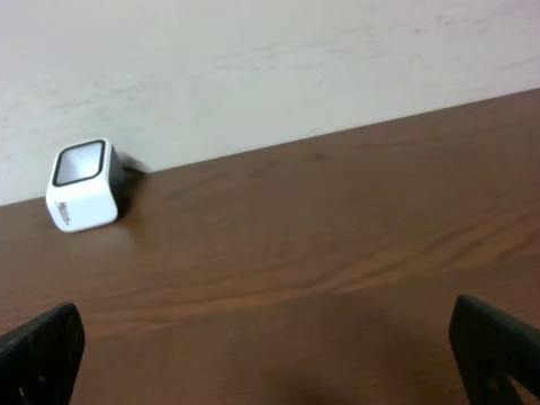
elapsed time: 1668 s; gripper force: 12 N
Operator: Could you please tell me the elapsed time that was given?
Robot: 1668 s
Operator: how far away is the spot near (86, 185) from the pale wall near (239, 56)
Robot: about 0.282 m
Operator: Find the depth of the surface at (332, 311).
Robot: about 0.299 m
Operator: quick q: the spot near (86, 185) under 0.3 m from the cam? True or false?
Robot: false
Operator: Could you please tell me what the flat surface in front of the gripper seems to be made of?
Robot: Wood, or a wood-look material
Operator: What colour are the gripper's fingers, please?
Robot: The gripper's fingers are black.
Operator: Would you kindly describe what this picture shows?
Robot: A small white device with a dark-rimmed square face sits near the back of a brown tabletop against a pale wall, with two black gripper fingers at the lower corners.
